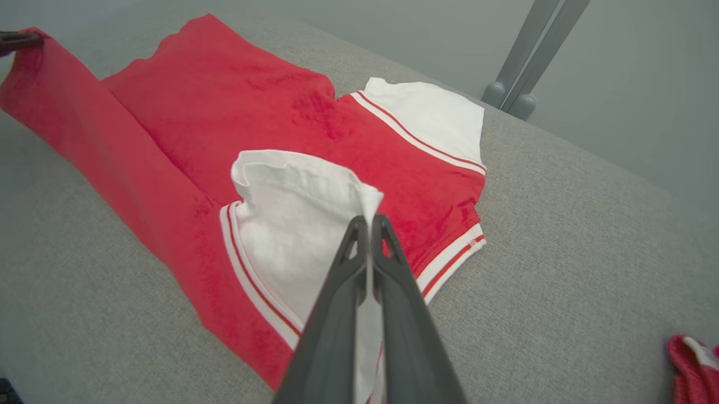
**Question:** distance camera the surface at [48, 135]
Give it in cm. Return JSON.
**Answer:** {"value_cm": 24.8}

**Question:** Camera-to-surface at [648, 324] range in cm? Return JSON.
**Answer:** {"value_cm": 20.8}

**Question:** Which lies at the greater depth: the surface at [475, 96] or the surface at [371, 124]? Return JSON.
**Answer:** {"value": "surface at [475, 96]"}

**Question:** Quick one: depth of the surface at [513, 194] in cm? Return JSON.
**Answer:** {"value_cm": 26.2}

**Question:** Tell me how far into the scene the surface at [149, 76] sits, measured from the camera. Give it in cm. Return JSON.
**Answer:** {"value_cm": 31.6}

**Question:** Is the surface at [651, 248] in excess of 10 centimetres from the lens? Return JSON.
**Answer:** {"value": true}

